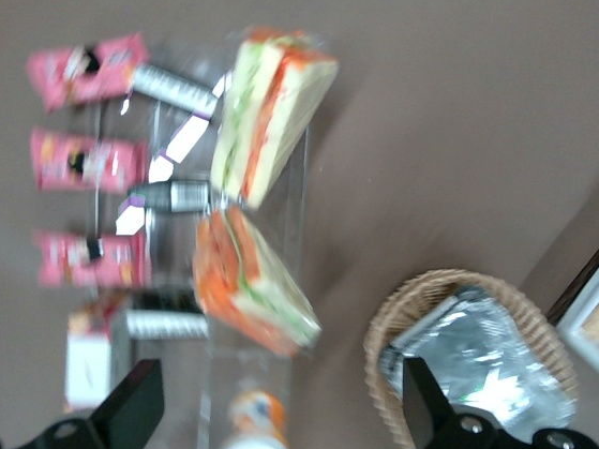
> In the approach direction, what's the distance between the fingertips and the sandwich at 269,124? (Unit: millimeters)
155 millimeters
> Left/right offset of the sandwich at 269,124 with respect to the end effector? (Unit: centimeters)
left: 2.2 centimeters
